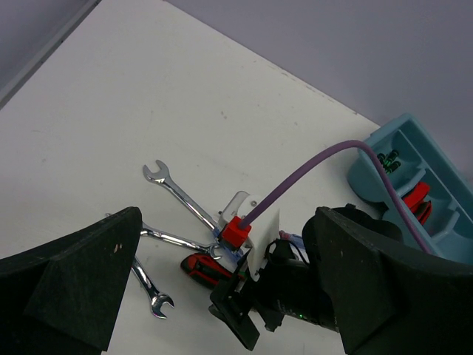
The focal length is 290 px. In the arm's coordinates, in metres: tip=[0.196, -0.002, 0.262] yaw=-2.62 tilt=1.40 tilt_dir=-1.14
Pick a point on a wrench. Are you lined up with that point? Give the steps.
Wrench: at (177, 192)
Going straight down, the gripper lands at: (145, 286)
Gap right in the image ≈ 0.030 m
Gap up in the image ≈ 0.141 m
Image right, in the arm's axes = (cos(yaw), sin(yaw)) = (cos(-2.62), sin(-2.62)) = (-0.867, -0.498)
Image up, in the arm's axes = (-sin(yaw), cos(yaw)) = (0.498, -0.867)
Move = gap right × image right + gap up × image up = 0.030 × (-0.867, -0.498) + 0.141 × (0.498, -0.867) = (0.044, -0.137) m
Goal = tip + move = (0.196, -0.002) + (0.044, -0.137) = (0.240, -0.139) m
Distance to move = √(0.044² + (-0.137)²) = 0.144 m
Lined up (within 0.02 m)? 0.144 ≥ 0.02, so no
